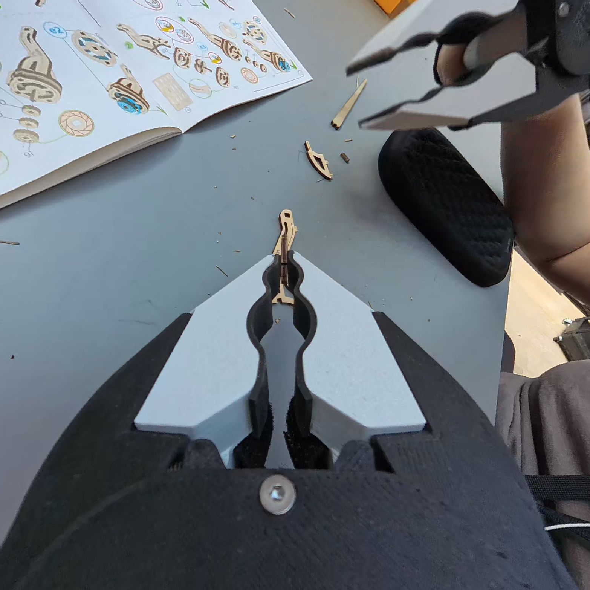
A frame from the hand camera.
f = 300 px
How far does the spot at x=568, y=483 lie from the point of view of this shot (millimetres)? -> 226 millimetres
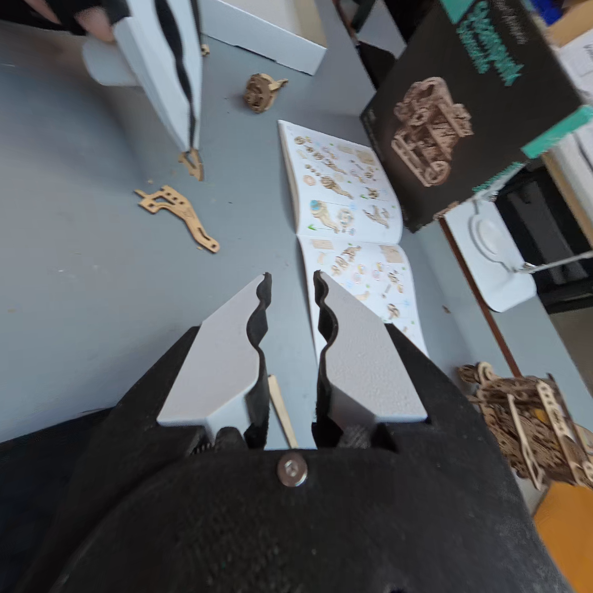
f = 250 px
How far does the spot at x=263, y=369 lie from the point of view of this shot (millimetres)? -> 77 millimetres
